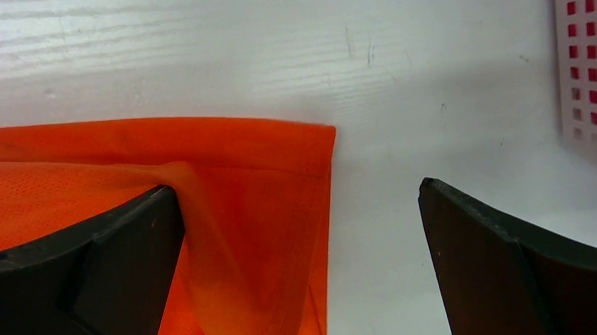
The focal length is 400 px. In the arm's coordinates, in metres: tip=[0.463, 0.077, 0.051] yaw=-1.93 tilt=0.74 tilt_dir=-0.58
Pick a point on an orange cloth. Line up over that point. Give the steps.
Orange cloth: at (249, 178)
Where the gripper would land: (287, 163)
Offset right in the image ≈ -0.018 m
Offset up in the image ≈ -0.007 m
Image right, in the arm's axes = (cos(yaw), sin(yaw)) = (cos(-1.93), sin(-1.93)) = (-0.352, -0.936)
Image up, in the arm's axes = (-sin(yaw), cos(yaw)) = (0.936, -0.352)
Move = offset right · image right + offset up · image up = -0.018 · (-0.352, -0.936) + (-0.007) · (0.936, -0.352) = (0.000, 0.019) m
Target = tip + move = (0.463, 0.077) + (0.000, 0.019) = (0.463, 0.096) m
Distance to move = √(0.000² + 0.019²) = 0.019 m
Lined up before moving (within 0.02 m)? 0.019 < 0.02, so yes
